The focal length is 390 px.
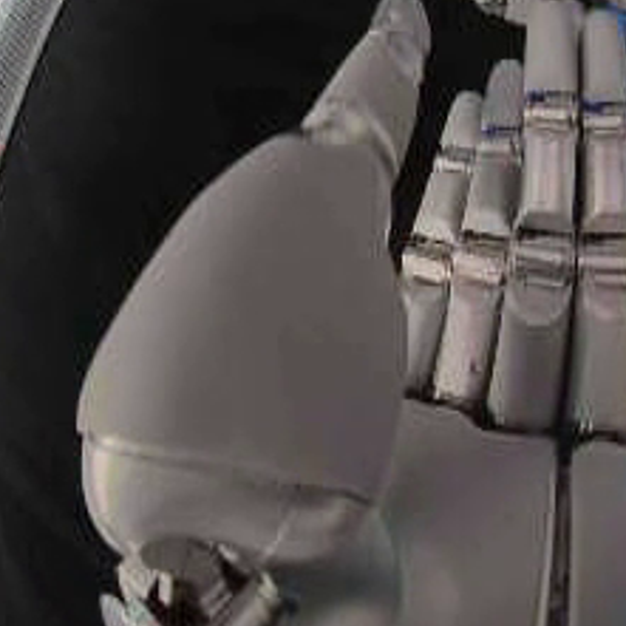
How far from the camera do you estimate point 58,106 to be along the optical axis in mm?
950

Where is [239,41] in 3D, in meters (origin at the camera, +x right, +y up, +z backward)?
(-0.184, 0.498, -0.806)

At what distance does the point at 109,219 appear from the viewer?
0.82 metres

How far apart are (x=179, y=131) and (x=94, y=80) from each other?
38.8 cm

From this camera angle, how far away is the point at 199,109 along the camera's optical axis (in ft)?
2.62

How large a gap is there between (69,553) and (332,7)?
1124mm

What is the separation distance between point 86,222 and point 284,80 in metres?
0.54

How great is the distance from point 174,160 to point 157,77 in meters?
0.22

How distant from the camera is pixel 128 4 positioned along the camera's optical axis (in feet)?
3.10

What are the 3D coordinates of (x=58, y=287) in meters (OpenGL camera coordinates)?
(-0.606, 0.014, -0.833)

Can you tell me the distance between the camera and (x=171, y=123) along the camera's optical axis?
32.14 inches

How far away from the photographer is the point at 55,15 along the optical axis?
1.03 metres

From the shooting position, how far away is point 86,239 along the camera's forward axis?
83.2 centimetres

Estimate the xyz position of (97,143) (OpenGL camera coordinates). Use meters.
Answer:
(-0.560, 0.313, -0.874)

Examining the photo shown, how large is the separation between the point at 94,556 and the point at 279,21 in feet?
3.34

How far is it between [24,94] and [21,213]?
1.283ft

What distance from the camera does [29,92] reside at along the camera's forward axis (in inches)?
39.94

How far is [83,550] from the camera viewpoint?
2.341 feet
